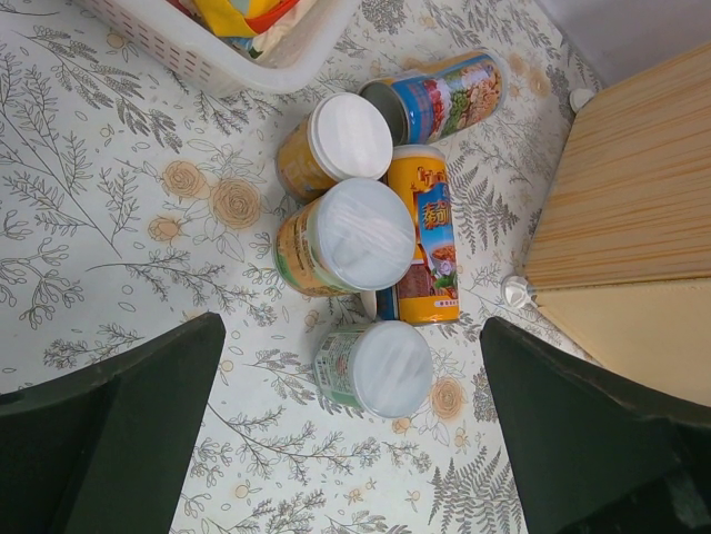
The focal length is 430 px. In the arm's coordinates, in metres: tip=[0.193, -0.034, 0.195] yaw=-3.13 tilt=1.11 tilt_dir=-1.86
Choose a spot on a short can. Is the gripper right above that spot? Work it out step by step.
Short can: pixel (371, 367)
Spot straight below the gripper: (217, 332)
Gap right in the image ≈ 0.088 m
Gap up in the image ≈ -0.023 m
Image right, in the arm's axes = (cos(yaw), sin(yaw)) = (cos(-3.13), sin(-3.13)) = (-1.000, -0.012)
Image up, in the arm's axes = (-sin(yaw), cos(yaw)) = (0.012, -1.000)
Move = gap right · image right + gap up · image up = 0.088 · (-1.000, -0.012) + (-0.023) · (0.012, -1.000) = (-0.088, 0.022) m
Goal = tip + move = (0.193, -0.034) + (-0.088, 0.022) = (0.105, -0.012) m
Distance to move = √((-0.088)² + 0.022²) = 0.091 m
Lined up (within 0.02 m)? 0.091 ≥ 0.02, so no
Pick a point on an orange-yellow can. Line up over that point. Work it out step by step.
Orange-yellow can: pixel (426, 297)
Spot straight below the gripper: (217, 332)
Gap right in the image ≈ 0.142 m
Gap up in the image ≈ 0.027 m
Image right, in the arm's axes = (cos(yaw), sin(yaw)) = (cos(-3.13), sin(-3.13)) = (-1.000, -0.012)
Image up, in the arm's axes = (-sin(yaw), cos(yaw)) = (0.012, -1.000)
Move = gap right · image right + gap up · image up = 0.142 · (-1.000, -0.012) + 0.027 · (0.012, -1.000) = (-0.142, -0.029) m
Goal = tip + move = (0.193, -0.034) + (-0.142, -0.029) = (0.051, -0.063) m
Distance to move = √((-0.142)² + (-0.029)²) = 0.145 m
Lined up to begin with (within 0.02 m)? 0.145 ≥ 0.02, so no
